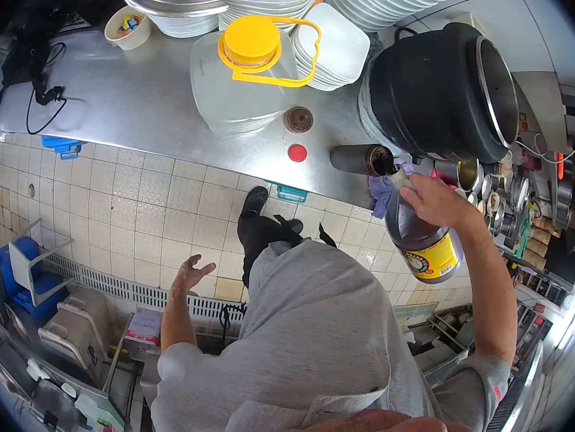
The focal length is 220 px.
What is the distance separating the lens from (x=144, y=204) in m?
1.151

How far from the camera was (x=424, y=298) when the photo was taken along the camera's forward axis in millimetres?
2162

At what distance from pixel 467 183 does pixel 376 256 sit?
1.240m

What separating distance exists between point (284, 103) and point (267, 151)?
116 millimetres

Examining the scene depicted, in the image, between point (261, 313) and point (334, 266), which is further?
point (334, 266)

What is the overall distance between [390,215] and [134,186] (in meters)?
1.337

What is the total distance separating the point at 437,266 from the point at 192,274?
0.638 m

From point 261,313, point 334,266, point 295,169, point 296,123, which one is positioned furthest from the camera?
point 295,169

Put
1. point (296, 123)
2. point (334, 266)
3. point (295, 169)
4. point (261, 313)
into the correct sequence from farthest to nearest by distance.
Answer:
1. point (295, 169)
2. point (296, 123)
3. point (334, 266)
4. point (261, 313)

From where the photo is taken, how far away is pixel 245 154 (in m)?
0.465

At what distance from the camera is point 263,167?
0.484 meters

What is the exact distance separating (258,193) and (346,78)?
3.180ft

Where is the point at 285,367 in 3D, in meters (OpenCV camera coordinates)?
(-0.002, 0.153, 0.185)

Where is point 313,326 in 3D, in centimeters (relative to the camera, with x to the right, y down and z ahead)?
(3.1, 13.5, 24.5)

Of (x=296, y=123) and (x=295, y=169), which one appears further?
(x=295, y=169)

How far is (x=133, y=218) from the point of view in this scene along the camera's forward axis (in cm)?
115.1

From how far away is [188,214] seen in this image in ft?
4.115

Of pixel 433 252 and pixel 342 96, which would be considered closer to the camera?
pixel 433 252

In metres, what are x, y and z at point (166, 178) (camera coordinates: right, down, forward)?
(-0.719, -0.225, 1.169)

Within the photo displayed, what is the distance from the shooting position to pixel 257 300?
0.376 meters

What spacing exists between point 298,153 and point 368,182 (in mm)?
214

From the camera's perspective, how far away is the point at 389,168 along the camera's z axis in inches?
14.82

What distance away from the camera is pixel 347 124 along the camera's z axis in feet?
1.652
